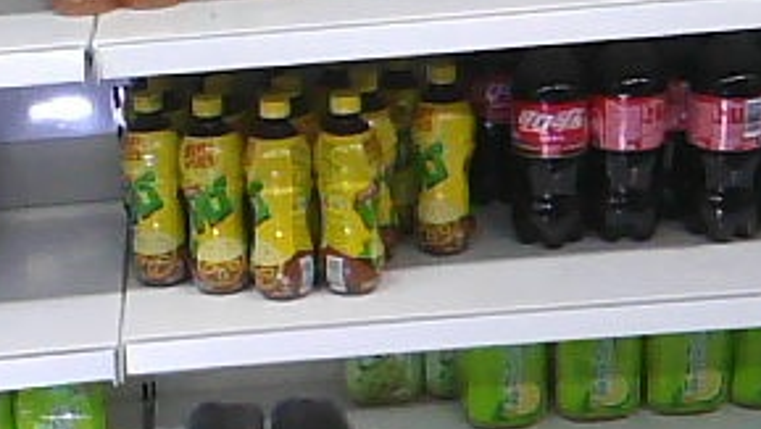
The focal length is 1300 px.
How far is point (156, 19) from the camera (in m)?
1.209
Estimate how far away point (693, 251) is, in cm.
134.9
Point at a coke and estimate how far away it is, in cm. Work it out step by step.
Pixel: (554, 106)
Opposite edges: (512, 147), (588, 147)
Span in the image = 588 - 512 = 76 px
True span ≈ 7.8 cm
Depth = focal length × true span / span in the image = 1300 × 7.8 / 76 = 133.4 cm
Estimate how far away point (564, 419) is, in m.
1.525
